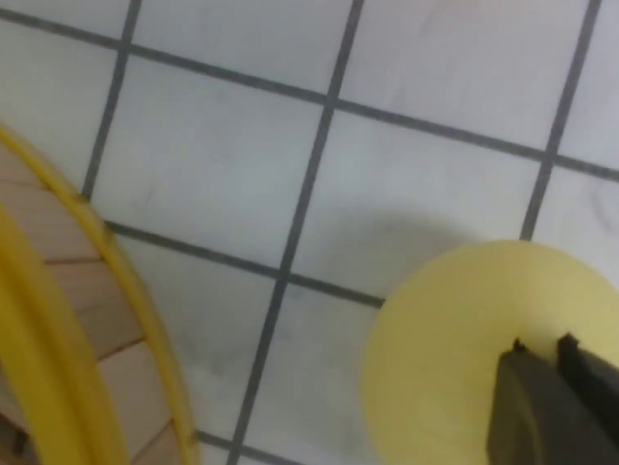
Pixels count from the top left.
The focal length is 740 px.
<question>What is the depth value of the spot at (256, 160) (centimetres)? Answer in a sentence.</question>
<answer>Along the camera's viewing axis, the spot at (256, 160) is 16.9 cm out.</answer>
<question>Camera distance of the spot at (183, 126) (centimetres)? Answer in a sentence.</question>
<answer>The range from the camera to the spot at (183, 126) is 17.0 cm.</answer>
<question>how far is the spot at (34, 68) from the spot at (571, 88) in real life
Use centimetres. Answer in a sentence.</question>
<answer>The 3D distance between the spot at (571, 88) and the spot at (34, 68) comes to 12.1 cm.</answer>
